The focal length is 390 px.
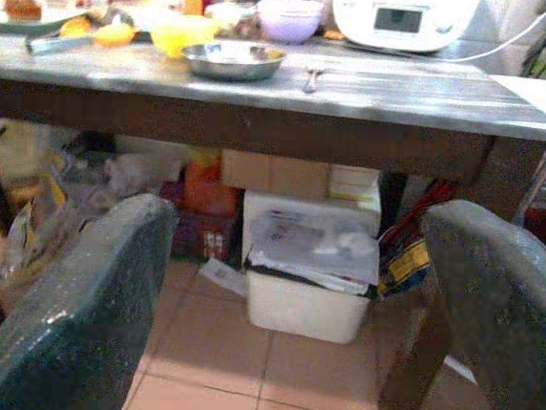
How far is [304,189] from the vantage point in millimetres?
1084

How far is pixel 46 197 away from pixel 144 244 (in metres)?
1.17

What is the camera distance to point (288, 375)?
3.122 ft

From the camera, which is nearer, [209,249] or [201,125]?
[201,125]

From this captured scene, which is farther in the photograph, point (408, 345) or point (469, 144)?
point (408, 345)

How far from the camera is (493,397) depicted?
75 millimetres

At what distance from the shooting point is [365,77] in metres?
0.60

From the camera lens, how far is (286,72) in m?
0.60

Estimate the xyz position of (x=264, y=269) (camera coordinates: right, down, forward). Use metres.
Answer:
(-0.019, 0.152, 0.923)

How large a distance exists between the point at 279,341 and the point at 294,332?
47 mm

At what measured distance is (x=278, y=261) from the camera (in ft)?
2.98

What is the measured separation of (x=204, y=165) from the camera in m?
1.15

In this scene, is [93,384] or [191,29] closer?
[93,384]

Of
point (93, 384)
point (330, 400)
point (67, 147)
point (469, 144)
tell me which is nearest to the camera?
point (93, 384)

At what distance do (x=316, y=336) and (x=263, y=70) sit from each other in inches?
29.25

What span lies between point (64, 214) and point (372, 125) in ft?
2.86

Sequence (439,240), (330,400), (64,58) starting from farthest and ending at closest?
1. (330,400)
2. (64,58)
3. (439,240)

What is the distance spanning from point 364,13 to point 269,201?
516 mm

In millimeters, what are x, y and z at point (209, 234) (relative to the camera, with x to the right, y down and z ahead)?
(-196, 91, 1210)

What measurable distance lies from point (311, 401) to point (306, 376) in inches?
2.48

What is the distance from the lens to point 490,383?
7.5 centimetres

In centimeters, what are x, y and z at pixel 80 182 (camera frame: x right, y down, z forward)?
(-54.9, -6.6, 110.3)

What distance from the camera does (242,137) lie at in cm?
55.7
